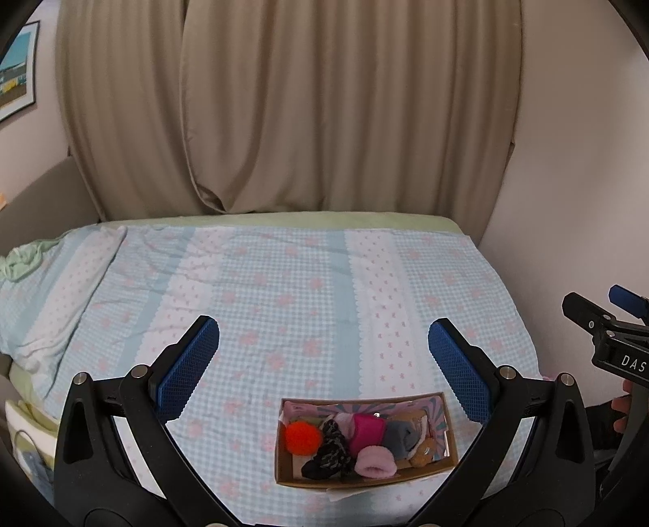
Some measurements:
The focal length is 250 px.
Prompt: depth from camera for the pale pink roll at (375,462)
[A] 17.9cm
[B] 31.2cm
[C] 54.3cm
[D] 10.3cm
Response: [B]

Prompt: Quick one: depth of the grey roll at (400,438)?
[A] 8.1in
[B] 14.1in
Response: [B]

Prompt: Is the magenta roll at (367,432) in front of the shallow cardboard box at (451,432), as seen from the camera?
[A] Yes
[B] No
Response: [B]

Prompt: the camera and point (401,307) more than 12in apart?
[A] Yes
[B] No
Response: [A]

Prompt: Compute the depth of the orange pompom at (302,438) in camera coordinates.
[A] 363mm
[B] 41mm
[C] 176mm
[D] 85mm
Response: [A]

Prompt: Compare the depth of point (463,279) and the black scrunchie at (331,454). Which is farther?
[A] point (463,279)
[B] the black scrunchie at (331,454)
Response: [A]

